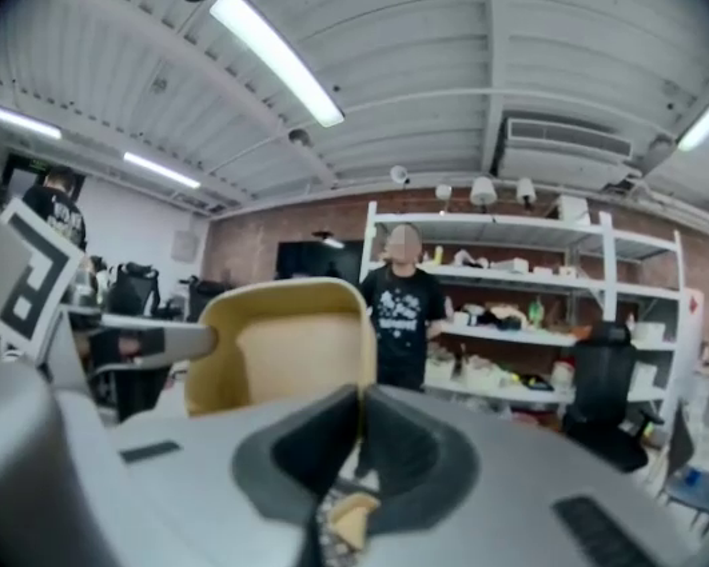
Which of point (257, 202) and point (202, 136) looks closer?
point (202, 136)

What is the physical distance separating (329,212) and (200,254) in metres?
3.867

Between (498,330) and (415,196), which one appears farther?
(415,196)

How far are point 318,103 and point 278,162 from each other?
1.572m

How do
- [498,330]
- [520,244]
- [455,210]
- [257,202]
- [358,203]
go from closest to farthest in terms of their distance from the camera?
[498,330] → [520,244] → [455,210] → [358,203] → [257,202]

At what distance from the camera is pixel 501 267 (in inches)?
48.24

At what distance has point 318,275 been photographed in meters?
2.060

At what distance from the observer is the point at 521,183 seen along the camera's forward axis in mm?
1212

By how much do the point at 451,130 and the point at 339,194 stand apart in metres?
1.542

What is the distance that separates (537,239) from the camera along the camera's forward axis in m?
1.343

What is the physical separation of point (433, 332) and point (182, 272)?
540.3cm

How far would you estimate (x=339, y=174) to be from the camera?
2648mm

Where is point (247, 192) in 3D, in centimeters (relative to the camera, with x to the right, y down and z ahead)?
(-202.5, -172.0, 339.1)

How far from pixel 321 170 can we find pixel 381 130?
3.125 feet

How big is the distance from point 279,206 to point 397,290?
295.0cm

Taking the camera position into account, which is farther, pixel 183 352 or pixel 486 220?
pixel 486 220

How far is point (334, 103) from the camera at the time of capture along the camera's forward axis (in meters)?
1.165

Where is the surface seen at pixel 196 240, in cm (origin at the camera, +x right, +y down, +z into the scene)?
(-389.2, -106.5, 421.9)

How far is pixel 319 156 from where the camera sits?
2.297 m

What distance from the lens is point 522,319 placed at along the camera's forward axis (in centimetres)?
114.5

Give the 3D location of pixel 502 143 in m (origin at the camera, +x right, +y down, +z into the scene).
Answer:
(1.346, -1.301, 1.363)

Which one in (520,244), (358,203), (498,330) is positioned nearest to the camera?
(498,330)

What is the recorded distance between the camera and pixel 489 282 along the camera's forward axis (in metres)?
1.591
